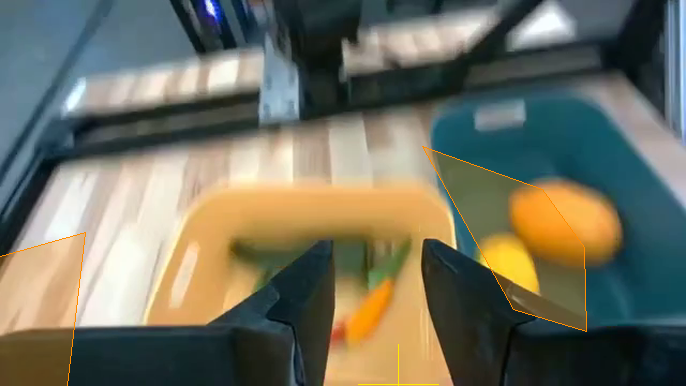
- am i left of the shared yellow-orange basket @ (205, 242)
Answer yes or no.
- No
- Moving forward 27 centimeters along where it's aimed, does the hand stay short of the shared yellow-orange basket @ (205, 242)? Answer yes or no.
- No
